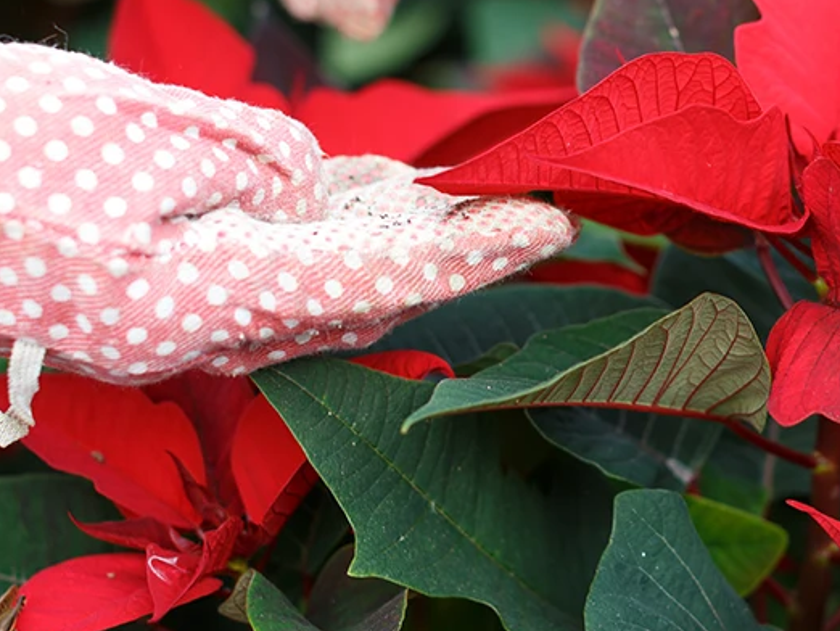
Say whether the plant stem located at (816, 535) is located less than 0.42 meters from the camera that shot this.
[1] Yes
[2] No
2
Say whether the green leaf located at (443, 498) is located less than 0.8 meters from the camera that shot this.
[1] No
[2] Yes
2
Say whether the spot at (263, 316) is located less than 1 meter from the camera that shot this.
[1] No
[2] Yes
2
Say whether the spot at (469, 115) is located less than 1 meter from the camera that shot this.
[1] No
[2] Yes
2
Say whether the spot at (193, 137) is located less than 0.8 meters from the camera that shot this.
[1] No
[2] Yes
2
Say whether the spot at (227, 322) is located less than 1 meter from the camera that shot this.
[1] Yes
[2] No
1
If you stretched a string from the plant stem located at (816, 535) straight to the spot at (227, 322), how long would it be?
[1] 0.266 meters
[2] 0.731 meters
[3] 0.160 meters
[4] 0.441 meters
3
